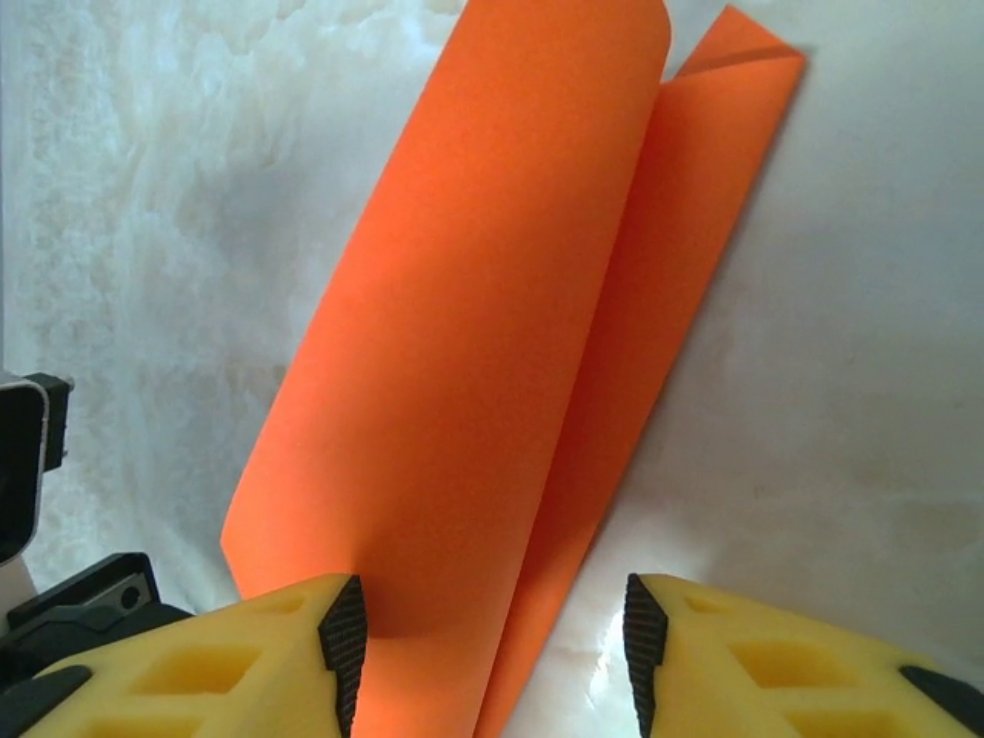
Lining the jaws up with the orange paper at <497, 331> requires a translation of zero millimetres to the right and forty-two millimetres up.
Projected onto the approach axis, the distance from the fingertips to the orange paper at <497, 331> comes to nine millimetres.
